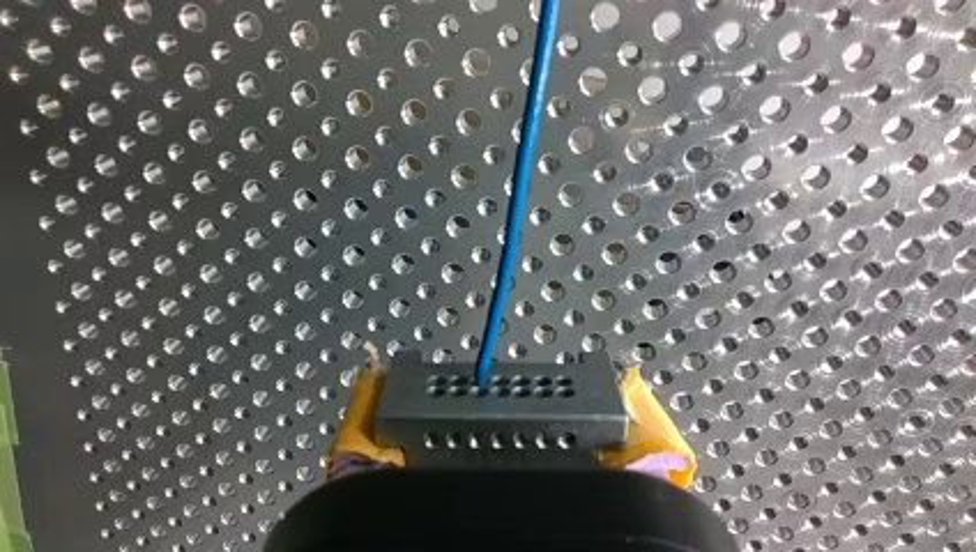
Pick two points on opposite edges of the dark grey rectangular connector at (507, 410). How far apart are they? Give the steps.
Real span ≈ 4.1 cm
Edges: (378, 409), (625, 412)
Apparent span = sqrt((625 - 378)^2 + (412 - 409)^2) = 247 px
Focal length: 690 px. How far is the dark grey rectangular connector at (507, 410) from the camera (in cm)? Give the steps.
Distance = focal length * real span / apparent span = 690 * 4.1 / 247 = 11.5 cm
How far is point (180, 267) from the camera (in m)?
0.29
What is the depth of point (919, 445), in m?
0.28
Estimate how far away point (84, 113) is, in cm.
26.3
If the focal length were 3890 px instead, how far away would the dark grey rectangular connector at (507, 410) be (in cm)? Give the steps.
Distance = focal length * real span / apparent span = 3890 * 4.1 / 247 = 64.6 cm
